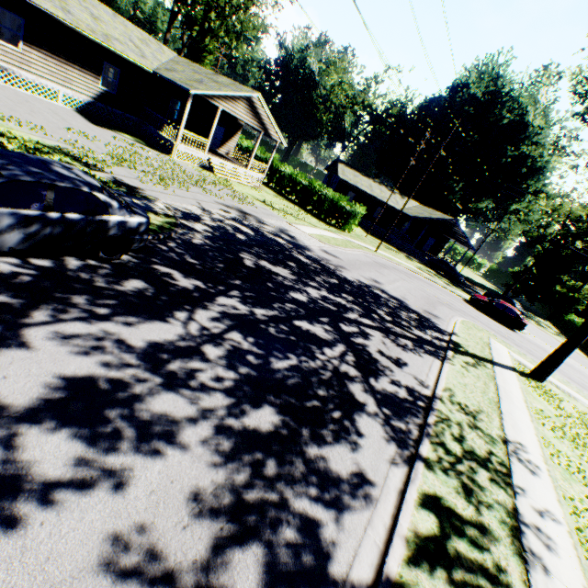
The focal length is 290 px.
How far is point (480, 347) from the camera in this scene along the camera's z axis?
51.4 feet

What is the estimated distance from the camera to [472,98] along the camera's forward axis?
4488 centimetres

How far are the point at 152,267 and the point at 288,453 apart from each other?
5.63 metres

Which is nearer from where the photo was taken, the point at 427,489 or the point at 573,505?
the point at 427,489

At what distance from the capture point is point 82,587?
103 inches

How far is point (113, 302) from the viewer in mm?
5859

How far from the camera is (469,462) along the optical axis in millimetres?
6629

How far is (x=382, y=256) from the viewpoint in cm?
2697

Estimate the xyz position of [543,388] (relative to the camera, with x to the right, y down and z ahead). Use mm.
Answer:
(12740, 4810, 15016)

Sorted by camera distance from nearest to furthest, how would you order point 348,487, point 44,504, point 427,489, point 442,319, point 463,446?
point 44,504
point 348,487
point 427,489
point 463,446
point 442,319

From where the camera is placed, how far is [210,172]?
23531 millimetres

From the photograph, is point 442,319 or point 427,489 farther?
point 442,319

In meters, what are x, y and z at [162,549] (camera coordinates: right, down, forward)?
(-1.38, 2.68, 3.08)

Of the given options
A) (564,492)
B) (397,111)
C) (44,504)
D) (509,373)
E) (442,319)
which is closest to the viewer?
(44,504)

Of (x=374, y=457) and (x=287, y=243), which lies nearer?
(x=374, y=457)

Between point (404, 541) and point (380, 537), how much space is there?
1.14 feet

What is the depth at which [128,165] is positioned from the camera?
14383mm

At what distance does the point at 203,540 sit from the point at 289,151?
84.4m

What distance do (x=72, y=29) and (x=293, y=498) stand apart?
85.0 feet

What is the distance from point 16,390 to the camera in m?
3.71

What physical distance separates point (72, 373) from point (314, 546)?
161 inches

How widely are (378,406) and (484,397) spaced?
5.66m

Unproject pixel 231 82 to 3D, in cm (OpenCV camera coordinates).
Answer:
(-489, -1671, 2320)
